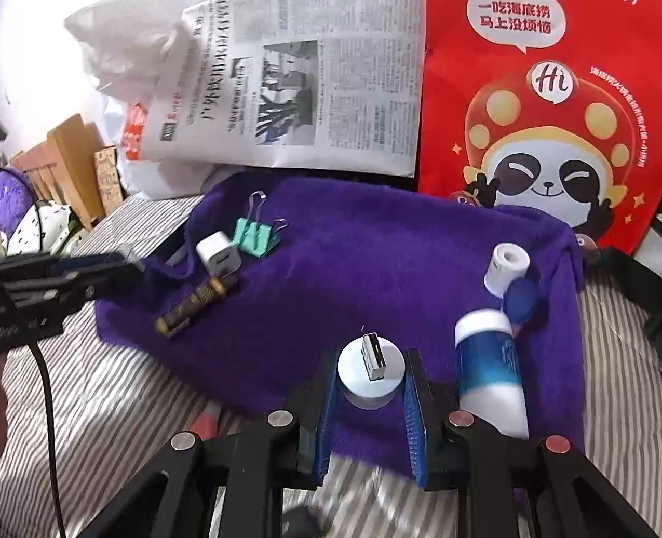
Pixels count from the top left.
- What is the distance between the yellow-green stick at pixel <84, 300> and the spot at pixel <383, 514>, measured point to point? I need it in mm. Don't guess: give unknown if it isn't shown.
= unknown
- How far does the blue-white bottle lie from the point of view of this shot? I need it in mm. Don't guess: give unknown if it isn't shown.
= 144
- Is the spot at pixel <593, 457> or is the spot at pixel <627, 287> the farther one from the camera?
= spot at pixel <627, 287>
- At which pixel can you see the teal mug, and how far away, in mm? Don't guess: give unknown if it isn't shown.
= unknown
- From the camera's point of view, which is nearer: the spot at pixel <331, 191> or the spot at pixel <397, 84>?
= spot at pixel <397, 84>
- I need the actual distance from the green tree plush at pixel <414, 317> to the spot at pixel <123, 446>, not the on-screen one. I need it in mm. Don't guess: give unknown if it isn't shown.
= unknown
